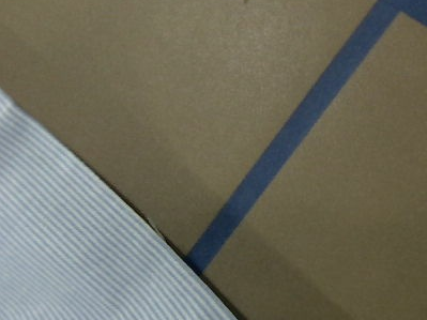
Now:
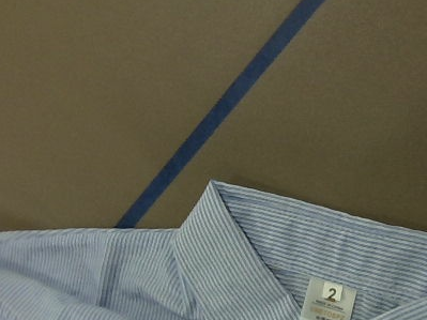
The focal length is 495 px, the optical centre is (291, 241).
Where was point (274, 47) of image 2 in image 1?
[241, 203]
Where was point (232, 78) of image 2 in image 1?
[188, 247]
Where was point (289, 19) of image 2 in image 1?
[257, 166]
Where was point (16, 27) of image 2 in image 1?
out of view
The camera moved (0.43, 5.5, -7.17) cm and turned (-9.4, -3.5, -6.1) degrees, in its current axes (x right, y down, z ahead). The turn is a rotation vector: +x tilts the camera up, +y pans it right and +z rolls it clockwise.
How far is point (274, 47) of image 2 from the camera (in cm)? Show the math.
In image 1: (241, 203)
Lens distortion: small
Without the rotation = (241, 203) rotated by (9.4, 3.5, 6.1) degrees = (279, 116)
Parallax in y = 116 − 47 = 69 px
Pixels from centre = 116 − 241 = -125 px
Depth = (focal length × move down − pixels from centre × move ahead) ÷ parallax = (495 × 5.5 − (-125) × (-7.17)) ÷ 69 = (2722.5 − 896.25) ÷ 69 = 1826.25 ÷ 69 = 26.5 cm
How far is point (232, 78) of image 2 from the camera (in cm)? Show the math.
In image 1: (188, 247)
Lens distortion: small
Without the rotation = (188, 247) rotated by (9.4, 3.5, 6.1) degrees = (222, 156)
Parallax in y = 156 − 78 = 78 px
Pixels from centre = 156 − 241 = -85 px
Depth = (focal length × move down − pixels from centre × move ahead) ÷ parallax = (495 × 5.5 − (-85) × (-7.17)) ÷ 78 = (2722.5 − 609.45) ÷ 78 = 2113.05 ÷ 78 = 27.1 cm
